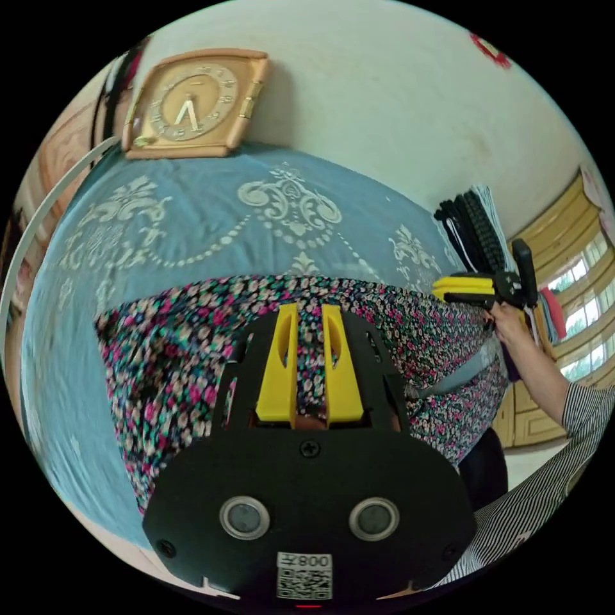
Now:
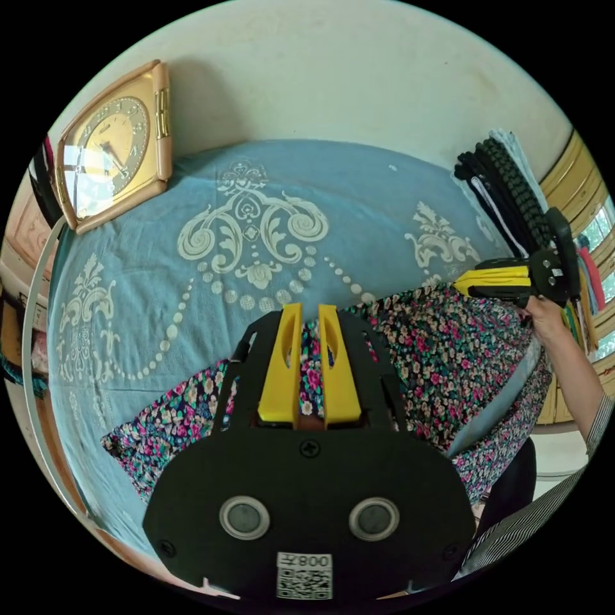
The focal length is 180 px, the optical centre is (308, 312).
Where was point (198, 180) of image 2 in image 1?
[254, 160]
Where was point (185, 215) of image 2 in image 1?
[244, 178]
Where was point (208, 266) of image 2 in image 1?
[262, 212]
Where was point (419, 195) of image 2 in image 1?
[403, 220]
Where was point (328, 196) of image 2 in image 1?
[343, 202]
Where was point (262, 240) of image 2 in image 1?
[301, 211]
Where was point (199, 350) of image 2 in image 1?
[248, 256]
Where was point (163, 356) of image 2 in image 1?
[212, 253]
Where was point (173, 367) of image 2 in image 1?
[220, 262]
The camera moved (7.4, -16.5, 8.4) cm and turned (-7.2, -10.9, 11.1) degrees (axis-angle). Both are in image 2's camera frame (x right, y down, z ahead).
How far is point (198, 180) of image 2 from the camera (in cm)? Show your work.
Match in image 1: (254, 160)
Lens distortion: too large to triangulate
Estimated depth ≈ 29.3 cm
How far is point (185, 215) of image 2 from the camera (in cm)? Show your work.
Match in image 1: (244, 178)
Lens distortion: too large to triangulate
Estimated depth ≈ 26.5 cm
